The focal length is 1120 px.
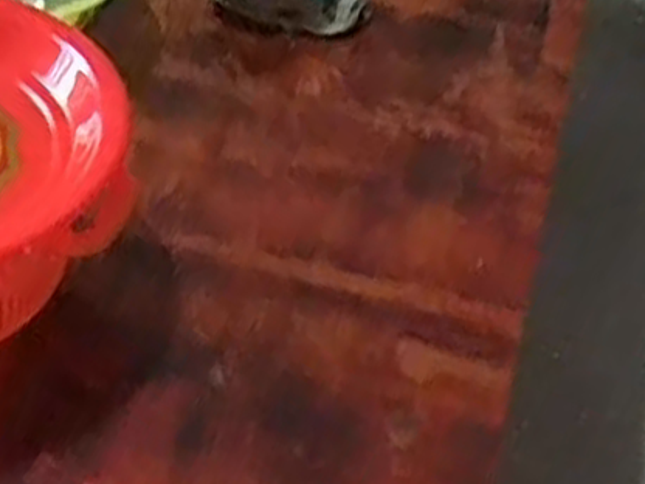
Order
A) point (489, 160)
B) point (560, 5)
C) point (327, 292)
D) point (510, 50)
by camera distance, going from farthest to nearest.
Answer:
1. point (560, 5)
2. point (510, 50)
3. point (489, 160)
4. point (327, 292)

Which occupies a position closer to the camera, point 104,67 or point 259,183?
point 104,67

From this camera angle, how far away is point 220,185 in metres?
0.67

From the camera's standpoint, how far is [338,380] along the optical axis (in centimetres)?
55.8

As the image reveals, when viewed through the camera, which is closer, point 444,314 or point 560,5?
point 444,314

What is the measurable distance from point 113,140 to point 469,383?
0.22 metres

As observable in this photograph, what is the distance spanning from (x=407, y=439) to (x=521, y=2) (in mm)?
583

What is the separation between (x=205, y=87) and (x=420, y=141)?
0.542 feet

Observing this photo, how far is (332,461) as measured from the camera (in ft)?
1.72

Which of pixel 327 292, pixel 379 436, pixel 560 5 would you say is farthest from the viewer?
pixel 560 5

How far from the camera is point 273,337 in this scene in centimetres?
57.3

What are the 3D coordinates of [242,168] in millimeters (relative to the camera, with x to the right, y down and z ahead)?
(-49, -45, 685)

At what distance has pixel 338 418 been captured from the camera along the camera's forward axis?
21.36 inches

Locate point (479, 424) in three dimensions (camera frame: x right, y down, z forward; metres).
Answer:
(0.078, 0.090, 0.558)

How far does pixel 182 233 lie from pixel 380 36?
0.27 meters

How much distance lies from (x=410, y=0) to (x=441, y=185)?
0.32 meters

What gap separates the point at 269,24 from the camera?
33.11 inches

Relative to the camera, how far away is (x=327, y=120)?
764mm

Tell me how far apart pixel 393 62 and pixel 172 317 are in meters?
0.34

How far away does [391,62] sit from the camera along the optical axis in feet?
2.78

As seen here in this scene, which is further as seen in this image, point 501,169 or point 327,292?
point 501,169

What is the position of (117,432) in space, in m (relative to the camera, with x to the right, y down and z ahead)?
(-0.097, 0.090, 0.520)

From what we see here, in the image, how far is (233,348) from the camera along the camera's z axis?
567 millimetres
